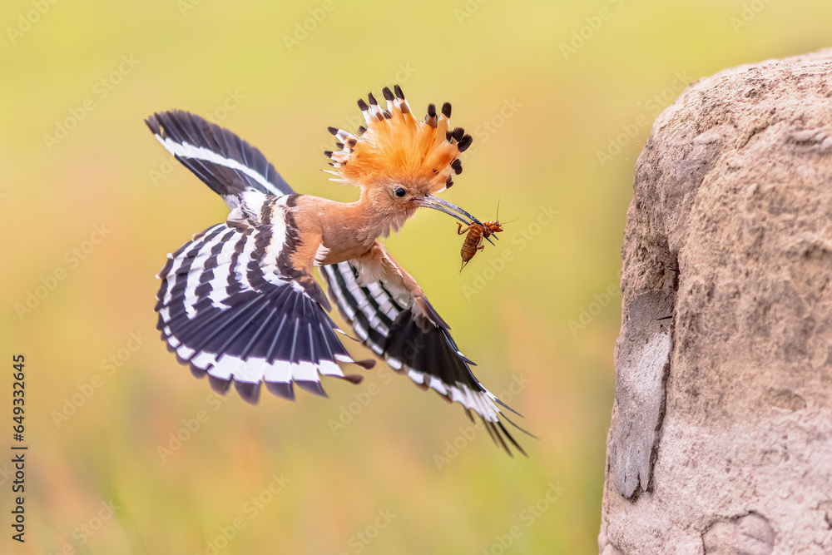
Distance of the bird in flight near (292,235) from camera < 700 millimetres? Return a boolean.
true

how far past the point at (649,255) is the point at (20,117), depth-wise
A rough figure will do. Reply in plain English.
About 129 millimetres.

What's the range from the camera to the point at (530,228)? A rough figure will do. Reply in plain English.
Depth: 636 millimetres.

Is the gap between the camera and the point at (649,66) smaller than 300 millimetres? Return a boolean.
false

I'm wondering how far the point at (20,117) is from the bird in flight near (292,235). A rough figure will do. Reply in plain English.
It's about 304 millimetres.

